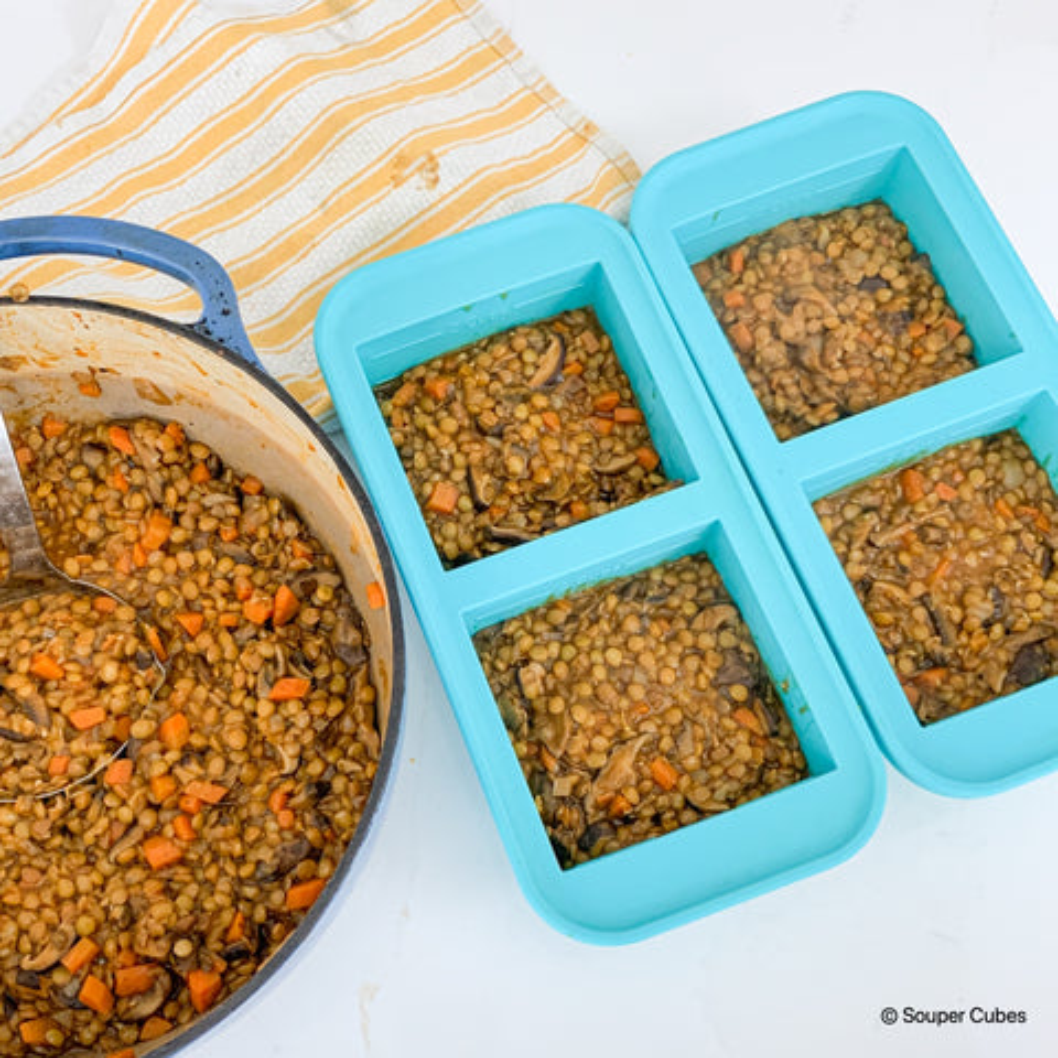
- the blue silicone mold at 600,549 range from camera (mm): 648
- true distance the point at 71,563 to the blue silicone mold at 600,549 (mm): 197
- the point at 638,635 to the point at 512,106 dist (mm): 236
